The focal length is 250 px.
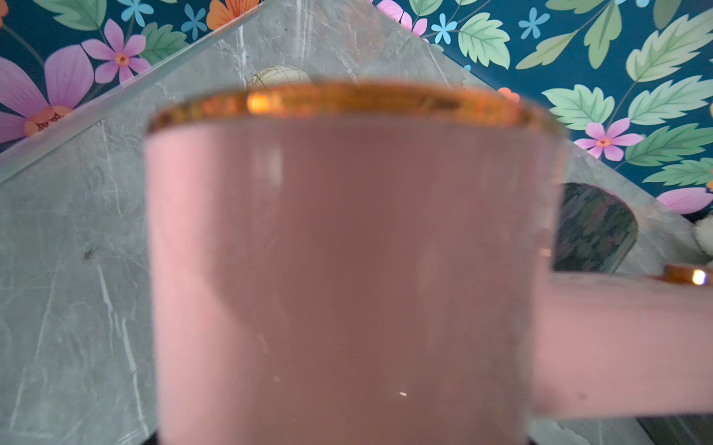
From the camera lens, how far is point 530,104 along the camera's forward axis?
0.34m

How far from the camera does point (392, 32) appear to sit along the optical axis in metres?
0.34

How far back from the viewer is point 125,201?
18.9 centimetres

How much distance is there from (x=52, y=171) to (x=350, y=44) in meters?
0.31

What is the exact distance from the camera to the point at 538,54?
31.0cm

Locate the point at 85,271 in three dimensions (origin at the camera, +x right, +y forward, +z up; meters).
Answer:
(-0.174, 0.167, -0.030)

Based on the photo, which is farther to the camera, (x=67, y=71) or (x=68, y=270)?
(x=67, y=71)

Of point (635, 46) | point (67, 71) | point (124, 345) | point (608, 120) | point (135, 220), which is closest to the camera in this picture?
point (124, 345)

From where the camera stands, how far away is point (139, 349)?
0.16 metres

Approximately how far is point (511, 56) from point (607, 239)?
253 mm

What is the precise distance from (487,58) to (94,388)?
496 millimetres

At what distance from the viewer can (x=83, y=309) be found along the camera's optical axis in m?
0.16

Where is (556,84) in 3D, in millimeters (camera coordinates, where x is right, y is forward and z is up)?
(271, 318, 167)

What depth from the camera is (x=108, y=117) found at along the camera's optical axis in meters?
0.21

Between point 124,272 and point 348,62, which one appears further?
point 348,62

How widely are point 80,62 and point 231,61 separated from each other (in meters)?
0.14

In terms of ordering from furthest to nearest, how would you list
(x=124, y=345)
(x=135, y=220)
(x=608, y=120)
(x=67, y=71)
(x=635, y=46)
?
(x=608, y=120) > (x=635, y=46) > (x=67, y=71) > (x=135, y=220) > (x=124, y=345)

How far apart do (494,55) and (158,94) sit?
1.309 ft

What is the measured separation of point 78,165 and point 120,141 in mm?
33

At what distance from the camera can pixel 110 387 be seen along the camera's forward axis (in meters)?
0.15

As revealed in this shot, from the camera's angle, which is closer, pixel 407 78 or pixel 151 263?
pixel 151 263

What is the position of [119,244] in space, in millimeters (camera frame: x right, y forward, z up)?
(-160, 177, -14)

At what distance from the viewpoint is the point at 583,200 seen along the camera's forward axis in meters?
0.19
